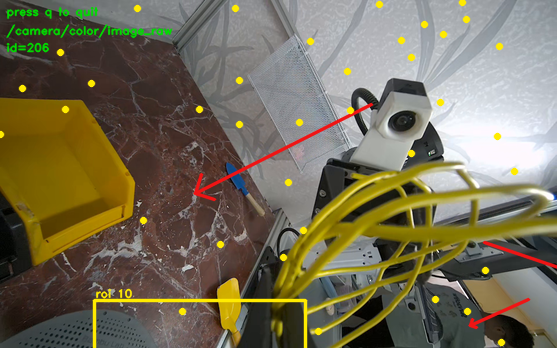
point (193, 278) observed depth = 41.8 cm
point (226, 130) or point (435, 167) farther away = point (226, 130)
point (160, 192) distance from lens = 43.3 cm
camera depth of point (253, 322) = 6.5 cm
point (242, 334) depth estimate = 6.1 cm
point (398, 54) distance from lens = 58.4 cm
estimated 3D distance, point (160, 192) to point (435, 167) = 48.1 cm
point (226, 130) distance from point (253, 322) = 80.8 cm
